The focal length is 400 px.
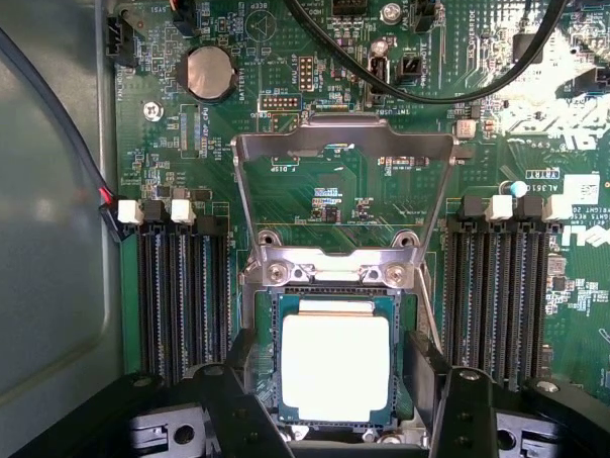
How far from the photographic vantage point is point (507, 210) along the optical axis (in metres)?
0.138

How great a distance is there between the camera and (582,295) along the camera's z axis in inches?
6.20

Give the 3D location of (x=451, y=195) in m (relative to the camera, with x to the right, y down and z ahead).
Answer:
(0.058, -0.013, 0.157)

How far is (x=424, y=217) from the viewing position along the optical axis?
15.9 cm

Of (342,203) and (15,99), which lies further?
(342,203)

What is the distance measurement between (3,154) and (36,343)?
0.058m

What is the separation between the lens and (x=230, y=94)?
0.159 meters

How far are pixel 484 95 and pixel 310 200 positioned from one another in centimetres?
7.5

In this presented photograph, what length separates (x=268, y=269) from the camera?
0.157 meters

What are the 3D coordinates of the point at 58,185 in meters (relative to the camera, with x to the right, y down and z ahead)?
(-0.084, -0.015, 0.132)

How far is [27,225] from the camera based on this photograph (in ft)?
0.389

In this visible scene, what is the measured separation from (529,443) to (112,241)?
15.5 centimetres

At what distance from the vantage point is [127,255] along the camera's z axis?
16.4 cm

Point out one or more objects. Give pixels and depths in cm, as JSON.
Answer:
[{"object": "cpu", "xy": [334, 367], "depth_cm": 15.7}, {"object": "motherboard socket", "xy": [277, 336], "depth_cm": 16.1}]

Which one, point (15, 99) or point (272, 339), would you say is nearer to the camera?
point (15, 99)

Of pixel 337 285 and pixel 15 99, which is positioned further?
pixel 337 285

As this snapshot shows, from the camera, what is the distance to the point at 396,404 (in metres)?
0.159

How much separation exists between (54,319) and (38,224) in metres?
0.032
